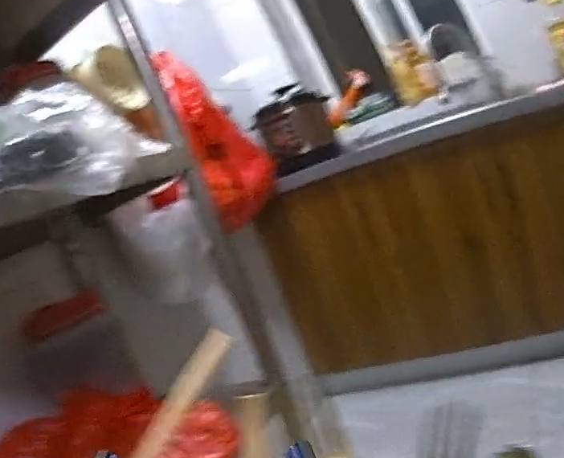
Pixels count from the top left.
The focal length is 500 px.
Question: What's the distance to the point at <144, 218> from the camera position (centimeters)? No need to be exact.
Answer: 92

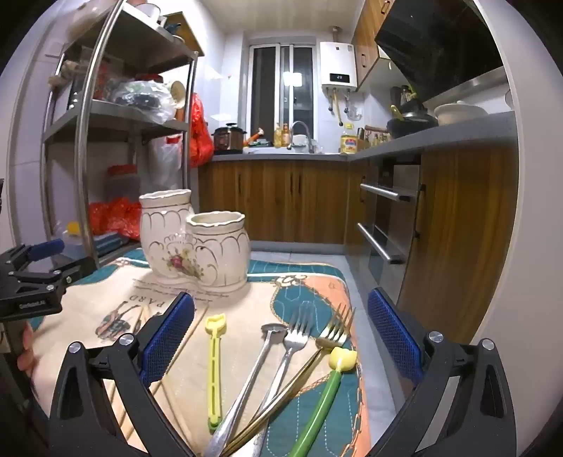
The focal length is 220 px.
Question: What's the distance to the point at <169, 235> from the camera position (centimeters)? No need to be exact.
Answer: 26

